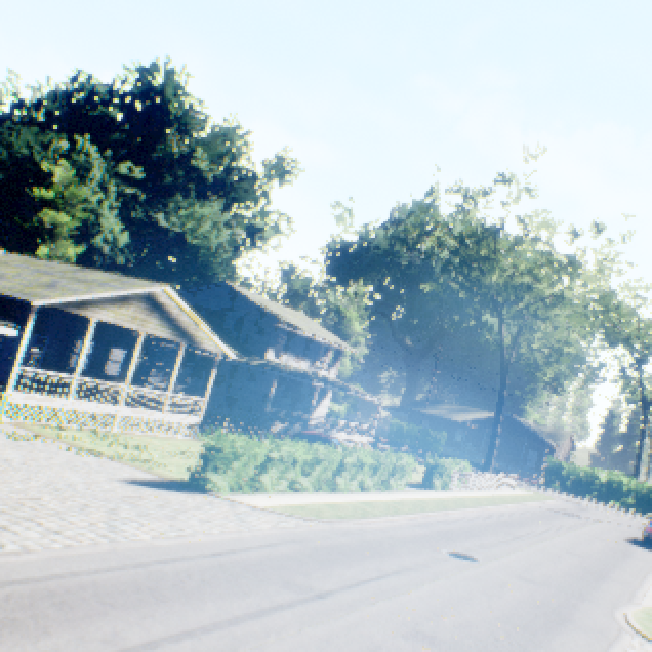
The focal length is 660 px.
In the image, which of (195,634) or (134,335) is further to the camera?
(134,335)

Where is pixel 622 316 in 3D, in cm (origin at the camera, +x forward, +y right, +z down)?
(7156, 3459, -111)

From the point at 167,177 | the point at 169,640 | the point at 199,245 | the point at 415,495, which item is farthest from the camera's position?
the point at 167,177

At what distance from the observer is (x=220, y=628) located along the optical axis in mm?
10411

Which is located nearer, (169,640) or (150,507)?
(169,640)

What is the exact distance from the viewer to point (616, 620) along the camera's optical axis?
51.2 ft

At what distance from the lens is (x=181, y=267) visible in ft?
234

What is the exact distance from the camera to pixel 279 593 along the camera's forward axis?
41.6ft

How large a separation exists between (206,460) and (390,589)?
860cm

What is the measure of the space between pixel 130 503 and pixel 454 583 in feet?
27.7

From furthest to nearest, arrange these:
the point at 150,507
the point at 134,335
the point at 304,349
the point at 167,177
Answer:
the point at 167,177
the point at 304,349
the point at 134,335
the point at 150,507

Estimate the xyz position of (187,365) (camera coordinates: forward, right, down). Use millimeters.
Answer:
(44714, -8398, 2726)

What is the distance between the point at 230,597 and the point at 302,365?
1675 inches

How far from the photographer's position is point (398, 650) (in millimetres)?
10773

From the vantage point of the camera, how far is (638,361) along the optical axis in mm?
71409

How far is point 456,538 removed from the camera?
74.7ft

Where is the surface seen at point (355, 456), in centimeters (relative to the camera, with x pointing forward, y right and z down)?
(2753, 140, 551)

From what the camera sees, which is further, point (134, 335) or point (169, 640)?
point (134, 335)

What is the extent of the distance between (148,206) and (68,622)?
60.1 meters

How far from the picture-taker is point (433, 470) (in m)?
35.9

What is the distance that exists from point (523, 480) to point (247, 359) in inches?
1303

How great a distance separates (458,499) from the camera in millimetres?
34070

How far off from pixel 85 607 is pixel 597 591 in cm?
1505
